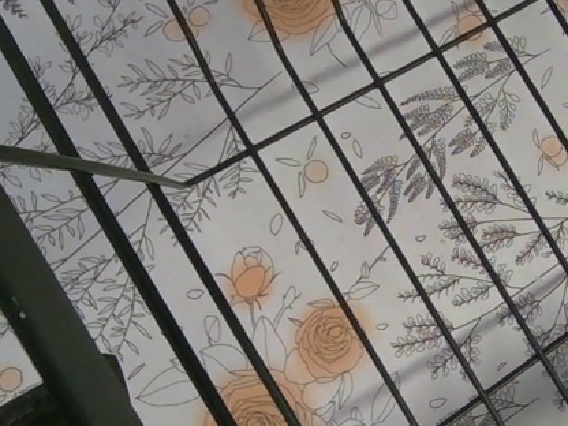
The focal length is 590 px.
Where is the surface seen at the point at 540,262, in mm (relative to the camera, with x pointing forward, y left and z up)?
(231, -105, -21)

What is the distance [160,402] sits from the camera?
0.755 feet

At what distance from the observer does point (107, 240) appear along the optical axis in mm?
234

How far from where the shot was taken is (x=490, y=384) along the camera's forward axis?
9.01 inches

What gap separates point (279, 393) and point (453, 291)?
0.255 ft

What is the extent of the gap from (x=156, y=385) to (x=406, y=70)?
0.154 metres

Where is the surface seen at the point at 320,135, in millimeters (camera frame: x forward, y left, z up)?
(235, -15, 31)

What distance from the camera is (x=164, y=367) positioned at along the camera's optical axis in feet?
0.759

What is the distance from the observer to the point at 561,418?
228 mm

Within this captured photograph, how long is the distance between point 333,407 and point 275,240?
0.220 feet

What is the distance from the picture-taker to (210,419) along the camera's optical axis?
0.230m

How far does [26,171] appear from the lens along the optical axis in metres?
0.236

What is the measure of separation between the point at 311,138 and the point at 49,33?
0.106 m

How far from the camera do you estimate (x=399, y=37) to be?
0.236 m

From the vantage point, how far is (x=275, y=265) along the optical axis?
23.2cm

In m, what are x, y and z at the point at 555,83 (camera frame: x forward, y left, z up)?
(0.234, -0.115, 0.055)

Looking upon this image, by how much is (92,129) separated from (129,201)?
0.031 metres

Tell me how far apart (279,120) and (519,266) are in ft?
0.372
